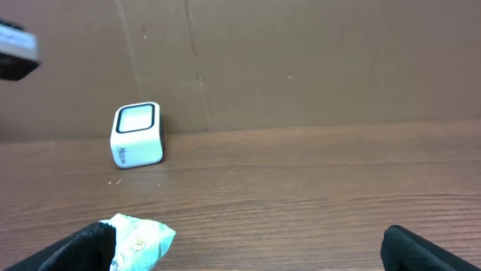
(1) Along the hand's own axes, what displacement gets it to the packet in cm?
Solution: Move the gripper 8.1 centimeters to the left, 8.2 centimeters down and 7.5 centimeters forward.
